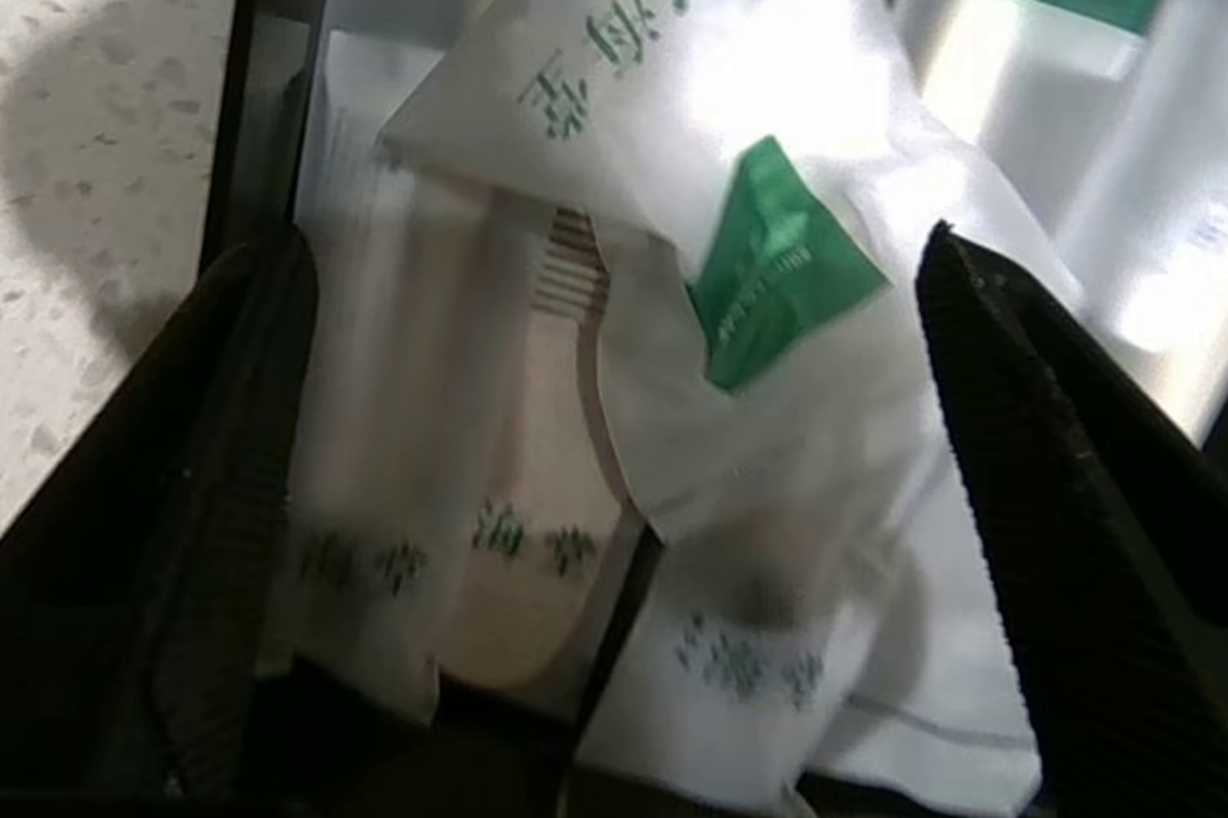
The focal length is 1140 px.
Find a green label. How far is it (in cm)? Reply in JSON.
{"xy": [793, 275], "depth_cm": 14.5}
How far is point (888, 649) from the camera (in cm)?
17.6
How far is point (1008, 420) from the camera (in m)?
0.10
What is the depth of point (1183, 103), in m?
0.15
